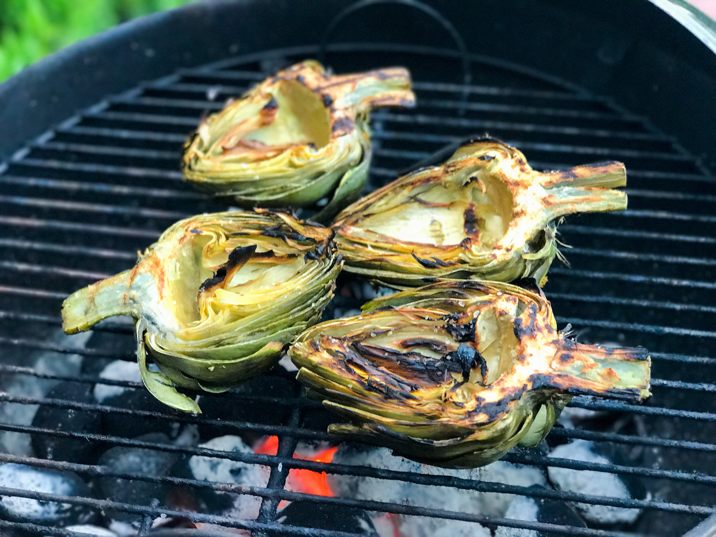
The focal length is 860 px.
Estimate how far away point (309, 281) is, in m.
0.411
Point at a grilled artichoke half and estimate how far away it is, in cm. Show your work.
Pixel: (457, 371)
Opposite edges: (300, 371), (649, 366)
Apparent size = √((649 - 300)² + (371 - 366)²) = 349 px
True size ≈ 15.6 cm
Distance from the camera = focal length × true size / apparent size = 860 × 15.6 / 349 = 38.4 cm
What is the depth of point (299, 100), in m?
0.516
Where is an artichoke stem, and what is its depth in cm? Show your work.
Pixel: (606, 367)
Opposite edges: (554, 356), (649, 377)
Apparent size = √((649 - 554)² + (377 - 356)²) = 97 px
True size ≈ 4.2 cm
Distance from the camera = focal length × true size / apparent size = 860 × 4.2 / 97 = 37.2 cm
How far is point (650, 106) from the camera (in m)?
0.552
